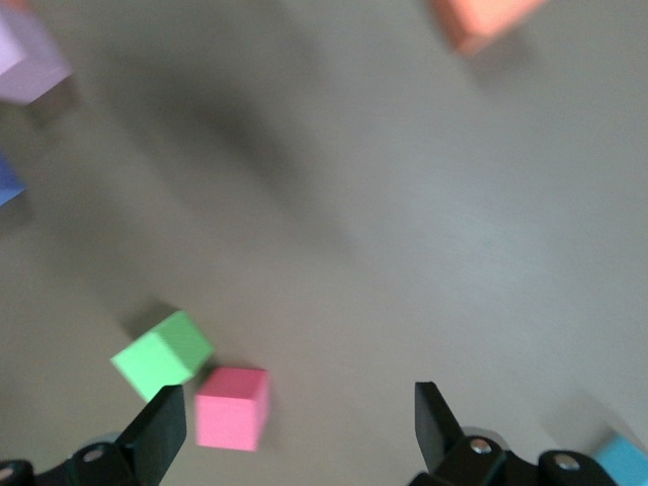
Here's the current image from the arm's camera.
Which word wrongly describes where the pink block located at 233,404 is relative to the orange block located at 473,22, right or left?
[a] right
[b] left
a
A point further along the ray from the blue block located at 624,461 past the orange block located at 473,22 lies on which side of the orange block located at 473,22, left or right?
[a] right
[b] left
b
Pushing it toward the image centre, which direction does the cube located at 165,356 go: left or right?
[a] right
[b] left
a
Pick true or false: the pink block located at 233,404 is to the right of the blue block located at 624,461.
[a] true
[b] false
b
